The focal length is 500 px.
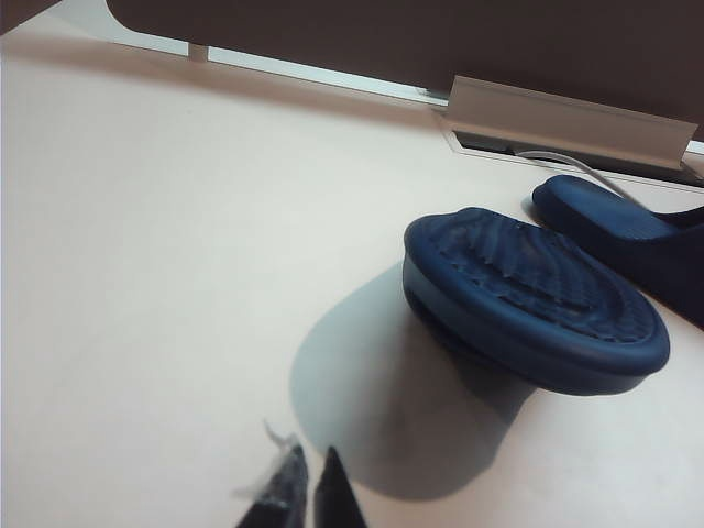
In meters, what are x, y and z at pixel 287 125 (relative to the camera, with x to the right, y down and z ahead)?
(-0.078, -0.148, 0.531)

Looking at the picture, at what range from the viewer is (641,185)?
61.2 cm

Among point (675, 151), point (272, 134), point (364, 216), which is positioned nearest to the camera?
point (364, 216)

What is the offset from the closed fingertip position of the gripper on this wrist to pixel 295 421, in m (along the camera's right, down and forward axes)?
(-0.023, 0.039, 0.149)

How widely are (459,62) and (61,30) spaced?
19.66 inches

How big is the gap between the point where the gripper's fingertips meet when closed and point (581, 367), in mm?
109

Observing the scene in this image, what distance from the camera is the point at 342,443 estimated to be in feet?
0.79

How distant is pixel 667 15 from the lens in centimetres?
62.3

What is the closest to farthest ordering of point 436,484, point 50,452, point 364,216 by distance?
point 50,452 → point 436,484 → point 364,216

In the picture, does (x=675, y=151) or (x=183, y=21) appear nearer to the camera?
(x=183, y=21)

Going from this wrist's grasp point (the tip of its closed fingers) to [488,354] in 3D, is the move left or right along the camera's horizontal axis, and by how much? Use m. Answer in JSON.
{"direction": "right", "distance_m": 0.056}

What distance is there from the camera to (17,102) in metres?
0.44

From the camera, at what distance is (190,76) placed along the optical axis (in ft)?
1.92

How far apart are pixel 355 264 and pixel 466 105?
385mm

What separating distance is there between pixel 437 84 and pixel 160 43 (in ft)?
1.17

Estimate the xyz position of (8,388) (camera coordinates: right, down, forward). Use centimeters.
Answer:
(-15.9, 5.6, 22.6)

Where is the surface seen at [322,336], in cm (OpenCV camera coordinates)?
(-2.3, 4.2, 29.3)

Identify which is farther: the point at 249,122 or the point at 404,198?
the point at 249,122

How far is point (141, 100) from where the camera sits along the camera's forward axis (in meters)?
0.50

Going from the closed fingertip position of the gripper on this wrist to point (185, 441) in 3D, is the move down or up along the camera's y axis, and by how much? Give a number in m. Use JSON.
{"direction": "down", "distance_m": 0.041}

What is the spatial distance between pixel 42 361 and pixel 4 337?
0.085 feet

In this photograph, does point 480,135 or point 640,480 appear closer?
point 640,480

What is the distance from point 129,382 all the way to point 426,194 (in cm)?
31.3

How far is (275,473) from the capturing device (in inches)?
8.68

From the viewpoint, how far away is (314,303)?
31.5 centimetres

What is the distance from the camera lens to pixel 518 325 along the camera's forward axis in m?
0.17

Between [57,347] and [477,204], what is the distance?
361 mm
